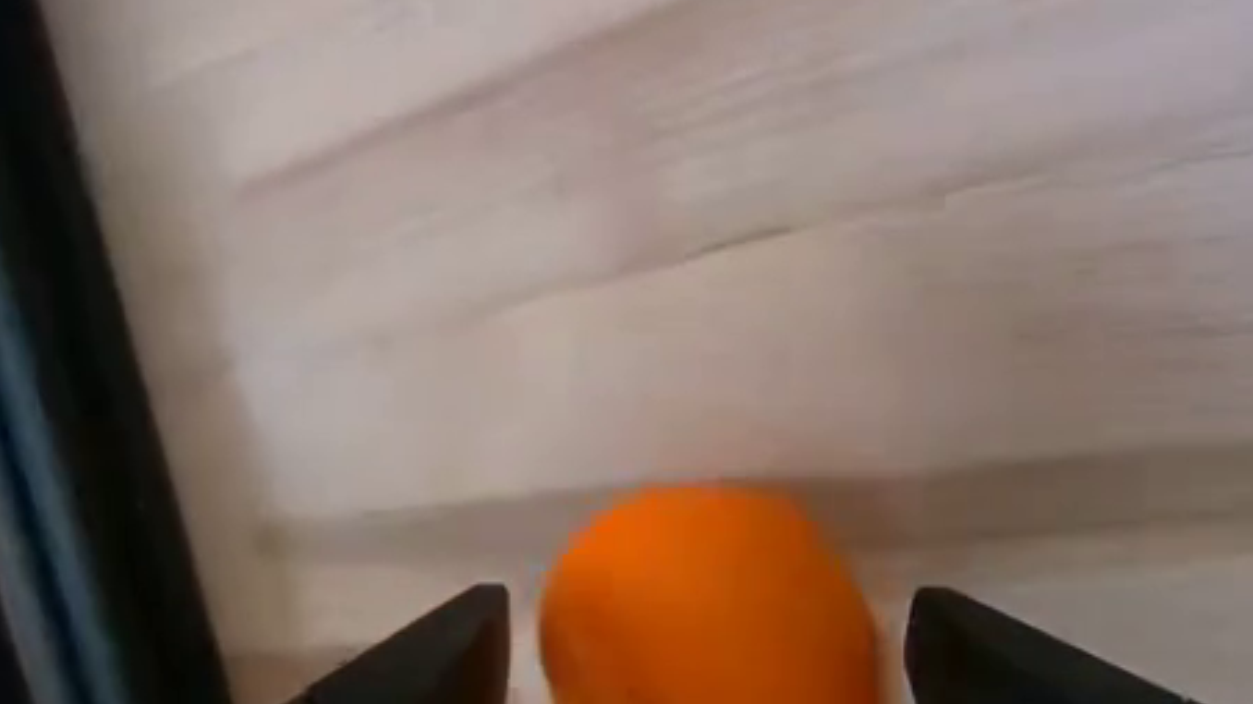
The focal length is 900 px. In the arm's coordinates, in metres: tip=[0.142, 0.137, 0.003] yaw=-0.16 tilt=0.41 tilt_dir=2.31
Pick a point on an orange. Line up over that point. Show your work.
Orange: at (713, 666)
Spot straight below the gripper: (703, 641)
Gap right in the picture ≈ 0.005 m
Gap up in the picture ≈ 0.001 m
Picture right, in the arm's axes = (cos(yaw), sin(yaw)) = (cos(-0.16), sin(-0.16)) = (0.987, -0.159)
Picture up, in the arm's axes = (-sin(yaw), cos(yaw)) = (0.159, 0.987)
Move = gap right × picture right + gap up × picture up = 0.005 × (0.987, -0.159) + 0.001 × (0.159, 0.987) = (0.005, 0.000) m
New position = tip + move = (0.142, 0.137) + (0.005, 0.000) = (0.147, 0.137) m
Distance to move = √(0.005² + 0.000²) = 0.005 m
Already lined up (within 0.02 m)? 0.005 < 0.02, so yes
